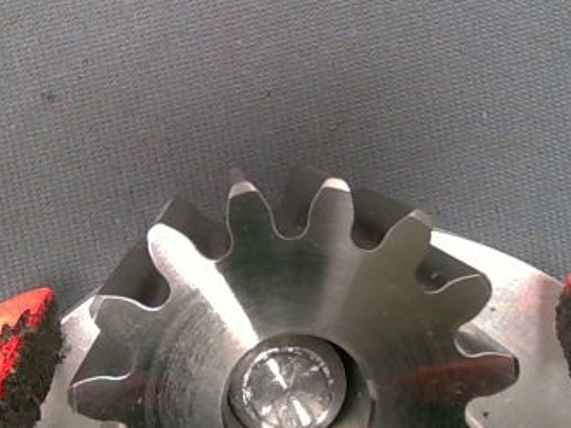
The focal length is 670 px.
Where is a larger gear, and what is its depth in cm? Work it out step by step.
Position in the image: (288, 394)
Endpoints: (81, 364), (516, 364)
Size in pixels = 516 - 81 = 435 px
Physical size: about 4.9 cm
Depth = focal length * physical size / size in pixels = 670 * 4.9 / 435 = 7.5 cm
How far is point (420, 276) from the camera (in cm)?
7.6
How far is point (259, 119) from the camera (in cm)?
10.9
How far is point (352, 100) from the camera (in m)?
0.110
